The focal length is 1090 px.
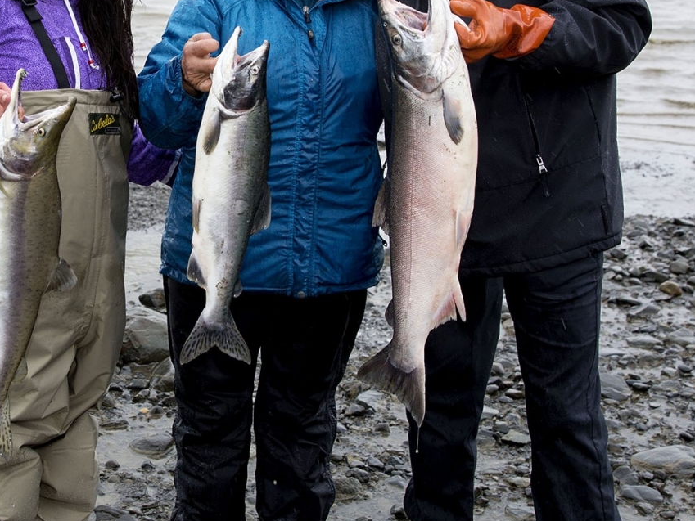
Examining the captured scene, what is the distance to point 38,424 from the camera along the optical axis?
358cm

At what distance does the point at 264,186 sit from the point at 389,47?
0.62 meters

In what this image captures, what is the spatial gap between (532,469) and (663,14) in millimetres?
22476

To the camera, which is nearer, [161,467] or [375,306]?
[161,467]

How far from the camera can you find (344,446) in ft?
18.6

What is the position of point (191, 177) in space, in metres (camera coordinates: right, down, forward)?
(-0.57, -0.30, 3.94)

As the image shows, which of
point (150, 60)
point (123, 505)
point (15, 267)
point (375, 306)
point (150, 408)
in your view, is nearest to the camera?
point (15, 267)

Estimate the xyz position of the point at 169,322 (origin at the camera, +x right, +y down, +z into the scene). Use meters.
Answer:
(-0.67, 0.23, 4.09)

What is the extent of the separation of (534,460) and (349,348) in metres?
0.75

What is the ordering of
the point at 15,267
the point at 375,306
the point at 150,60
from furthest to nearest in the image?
the point at 375,306
the point at 150,60
the point at 15,267

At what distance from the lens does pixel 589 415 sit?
12.7 feet

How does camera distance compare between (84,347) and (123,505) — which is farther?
(123,505)

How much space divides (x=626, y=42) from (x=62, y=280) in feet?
6.28

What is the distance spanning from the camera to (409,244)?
365 cm

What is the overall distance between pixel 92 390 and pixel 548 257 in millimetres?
1601

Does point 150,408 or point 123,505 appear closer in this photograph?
point 123,505

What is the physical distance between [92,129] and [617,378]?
13.5 ft

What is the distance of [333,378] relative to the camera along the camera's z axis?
420cm

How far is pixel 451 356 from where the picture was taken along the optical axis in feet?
13.1

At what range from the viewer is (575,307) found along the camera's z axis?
374cm

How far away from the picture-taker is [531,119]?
143 inches

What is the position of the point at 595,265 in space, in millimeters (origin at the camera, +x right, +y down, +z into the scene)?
(794, 7, 3805)

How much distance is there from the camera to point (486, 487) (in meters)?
5.40
